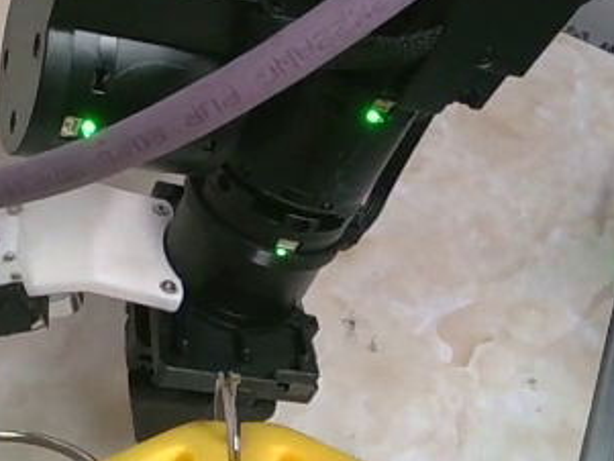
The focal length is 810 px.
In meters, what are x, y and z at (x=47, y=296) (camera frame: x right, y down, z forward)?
(-0.089, 0.023, 0.270)

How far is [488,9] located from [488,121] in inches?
15.85

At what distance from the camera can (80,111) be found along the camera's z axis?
19.5 cm

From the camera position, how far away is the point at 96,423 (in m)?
0.362

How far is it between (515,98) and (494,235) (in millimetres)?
148

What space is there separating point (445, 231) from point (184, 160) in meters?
0.299

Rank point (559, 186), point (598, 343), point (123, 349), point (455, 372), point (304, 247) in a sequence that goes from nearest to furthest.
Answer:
point (304, 247) < point (123, 349) < point (455, 372) < point (598, 343) < point (559, 186)

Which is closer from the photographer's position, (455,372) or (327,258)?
(327,258)

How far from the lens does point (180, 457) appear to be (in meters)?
0.084

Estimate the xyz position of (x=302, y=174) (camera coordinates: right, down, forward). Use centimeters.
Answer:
(-0.1, -1.6, 23.3)

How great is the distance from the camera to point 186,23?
0.194 metres

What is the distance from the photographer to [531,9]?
0.192 metres

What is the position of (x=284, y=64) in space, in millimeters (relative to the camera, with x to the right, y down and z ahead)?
(-4, -32, 154)

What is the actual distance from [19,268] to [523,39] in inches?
6.64

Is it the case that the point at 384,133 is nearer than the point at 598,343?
Yes

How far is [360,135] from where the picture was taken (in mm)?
223

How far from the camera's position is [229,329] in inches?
11.11

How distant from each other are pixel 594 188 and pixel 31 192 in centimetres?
46.8

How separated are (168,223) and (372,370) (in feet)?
0.559

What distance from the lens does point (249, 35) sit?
0.200 metres

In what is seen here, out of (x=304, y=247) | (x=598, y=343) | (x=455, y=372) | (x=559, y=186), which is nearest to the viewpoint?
(x=304, y=247)

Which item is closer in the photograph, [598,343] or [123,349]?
[123,349]

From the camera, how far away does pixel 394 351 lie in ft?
1.412
